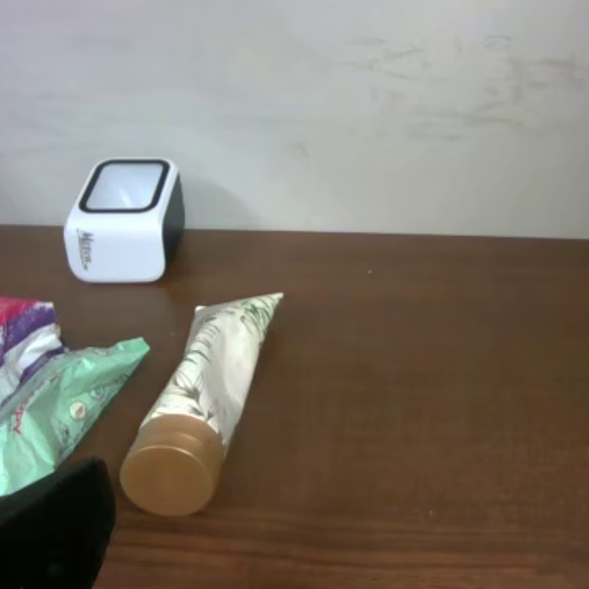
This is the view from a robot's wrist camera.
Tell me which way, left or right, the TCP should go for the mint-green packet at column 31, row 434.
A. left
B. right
A.
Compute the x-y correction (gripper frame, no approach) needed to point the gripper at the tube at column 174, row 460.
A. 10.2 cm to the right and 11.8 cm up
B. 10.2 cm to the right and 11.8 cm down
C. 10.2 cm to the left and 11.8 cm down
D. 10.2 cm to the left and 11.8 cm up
C.
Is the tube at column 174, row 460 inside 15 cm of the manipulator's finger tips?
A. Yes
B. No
B.
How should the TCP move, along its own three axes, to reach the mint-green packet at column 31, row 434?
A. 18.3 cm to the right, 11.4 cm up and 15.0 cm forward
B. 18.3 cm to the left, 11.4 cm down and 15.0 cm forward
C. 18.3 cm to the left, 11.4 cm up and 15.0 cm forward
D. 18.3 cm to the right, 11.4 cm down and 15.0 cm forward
B.
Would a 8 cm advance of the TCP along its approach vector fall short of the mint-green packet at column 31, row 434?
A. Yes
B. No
A.
